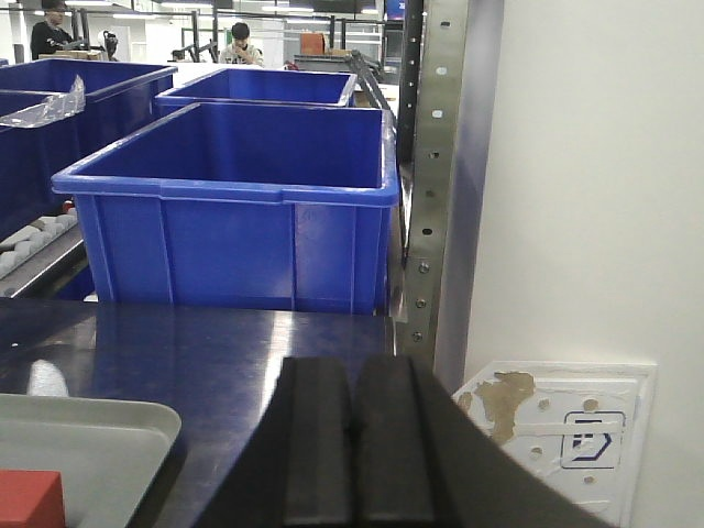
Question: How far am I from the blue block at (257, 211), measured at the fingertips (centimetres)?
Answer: about 44.1 cm

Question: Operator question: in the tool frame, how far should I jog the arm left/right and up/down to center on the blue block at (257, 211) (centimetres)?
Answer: left: 8.8 cm, then down: 9.3 cm

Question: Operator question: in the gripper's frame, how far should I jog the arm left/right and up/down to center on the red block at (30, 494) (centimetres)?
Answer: left: 14.9 cm, then down: 13.1 cm

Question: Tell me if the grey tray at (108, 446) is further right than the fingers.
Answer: no

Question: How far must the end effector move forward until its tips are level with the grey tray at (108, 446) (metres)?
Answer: about 0.177 m

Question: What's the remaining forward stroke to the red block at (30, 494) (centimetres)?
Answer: about 10.1 cm

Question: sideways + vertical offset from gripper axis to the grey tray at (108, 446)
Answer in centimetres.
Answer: left: 14.9 cm, then down: 16.8 cm

